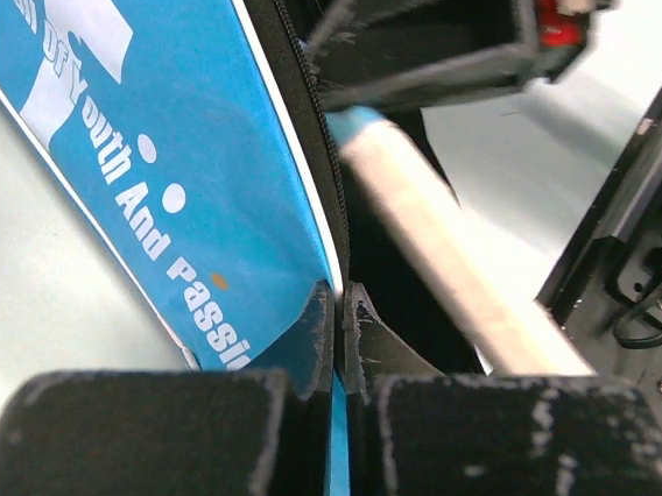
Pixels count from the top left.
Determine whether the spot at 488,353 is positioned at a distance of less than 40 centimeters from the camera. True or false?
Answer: True.
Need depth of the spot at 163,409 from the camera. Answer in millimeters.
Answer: 33 millimeters.
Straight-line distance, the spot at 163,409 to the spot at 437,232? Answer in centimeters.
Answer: 12.2 centimeters.
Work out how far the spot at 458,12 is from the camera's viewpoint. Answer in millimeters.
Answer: 129 millimeters.
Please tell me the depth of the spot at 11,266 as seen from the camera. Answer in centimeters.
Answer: 25.4 centimeters.
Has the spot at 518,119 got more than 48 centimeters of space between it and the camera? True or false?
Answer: False.
